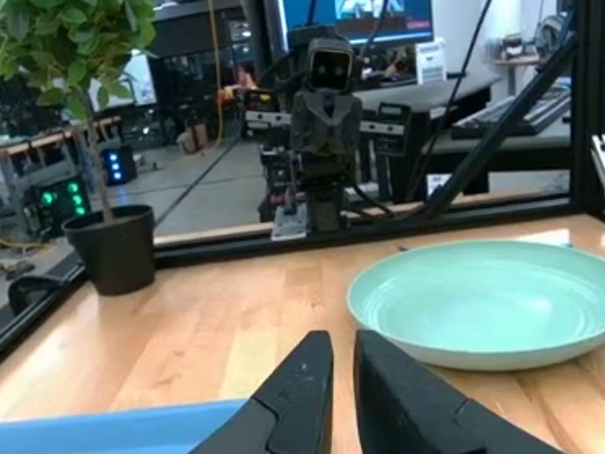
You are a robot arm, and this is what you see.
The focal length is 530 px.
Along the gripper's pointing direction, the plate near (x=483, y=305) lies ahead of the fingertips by 14.7 inches.
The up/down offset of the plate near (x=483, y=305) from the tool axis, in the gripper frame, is 5.9 inches down.
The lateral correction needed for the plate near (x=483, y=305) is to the right.
